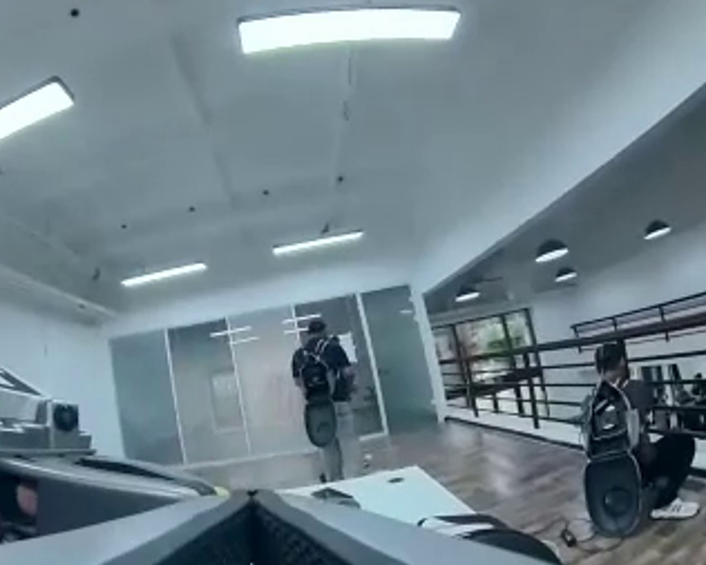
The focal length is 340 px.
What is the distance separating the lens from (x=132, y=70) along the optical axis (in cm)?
208.6

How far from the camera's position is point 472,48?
2.768 m

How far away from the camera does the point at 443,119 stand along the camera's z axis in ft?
12.057

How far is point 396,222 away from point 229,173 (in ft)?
9.074

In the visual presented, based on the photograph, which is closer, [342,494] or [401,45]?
[342,494]

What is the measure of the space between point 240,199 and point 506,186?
3098mm

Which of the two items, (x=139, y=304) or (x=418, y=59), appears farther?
(x=139, y=304)

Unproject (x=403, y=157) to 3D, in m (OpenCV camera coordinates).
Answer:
(0.656, -1.544, 4.262)

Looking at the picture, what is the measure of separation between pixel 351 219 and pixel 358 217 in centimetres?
11.1

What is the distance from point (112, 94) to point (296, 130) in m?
1.809

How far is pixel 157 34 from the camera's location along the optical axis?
192.2cm

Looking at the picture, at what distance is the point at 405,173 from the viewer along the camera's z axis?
458.8 centimetres

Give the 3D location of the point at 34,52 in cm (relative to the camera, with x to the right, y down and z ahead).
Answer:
(-209.6, -180.1, 150.9)

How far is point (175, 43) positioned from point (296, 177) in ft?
7.291

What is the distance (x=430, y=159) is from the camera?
14.383ft

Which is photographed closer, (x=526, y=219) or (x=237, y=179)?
(x=526, y=219)

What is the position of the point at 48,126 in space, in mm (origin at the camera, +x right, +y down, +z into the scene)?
(-2564, -1533, 2104)

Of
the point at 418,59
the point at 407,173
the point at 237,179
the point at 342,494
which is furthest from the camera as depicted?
the point at 407,173

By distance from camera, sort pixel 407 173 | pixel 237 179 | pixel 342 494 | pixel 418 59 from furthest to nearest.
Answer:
pixel 407 173 → pixel 237 179 → pixel 418 59 → pixel 342 494

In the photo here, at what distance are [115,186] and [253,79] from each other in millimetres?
2006

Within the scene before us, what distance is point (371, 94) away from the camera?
317.9 cm

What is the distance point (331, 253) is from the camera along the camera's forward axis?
528.0cm

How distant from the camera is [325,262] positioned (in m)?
5.248
